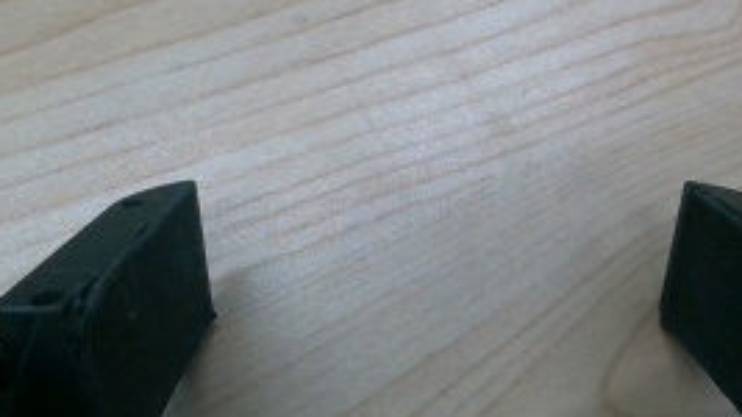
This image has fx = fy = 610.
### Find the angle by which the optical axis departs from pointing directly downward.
27°

